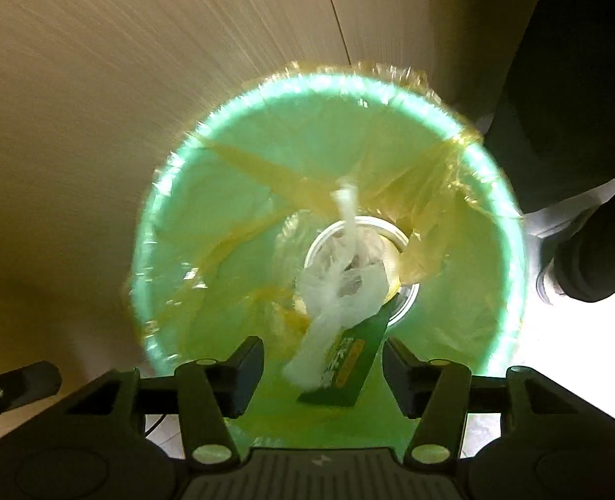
(1) How far does the camera sit from the spot at pixel column 459, row 200, in metres? Reply in plain English.
Solution: Its depth is about 0.264 m.
(2) Does the spot at pixel column 544, row 265 appear deeper in the image than the spot at pixel column 379, row 134? Answer yes or no.
Solution: Yes
(3) Which lies at the greater depth: the spot at pixel column 510, row 312 or the spot at pixel column 135, row 0? Reply in plain English.
Solution: The more distant is the spot at pixel column 510, row 312.
(4) Quick one: depth of the spot at pixel column 172, row 275, in metres? Reply in plain English.
Solution: Estimated at 0.315 m.
(5) Is the gap between the camera and the spot at pixel column 240, row 17 smaller than 0.33 m? Answer yes or no.
Solution: Yes
(6) Distance between the spot at pixel column 240, row 17 and the spot at pixel column 135, row 0 please
I need it in metres. Reply in plain English.
Solution: Around 0.082 m, point to point.
(7) What is the Euclidean distance between the spot at pixel column 379, row 134 and the spot at pixel column 459, row 200, in metres? Reply in plain English.
Solution: The distance is about 0.085 m.
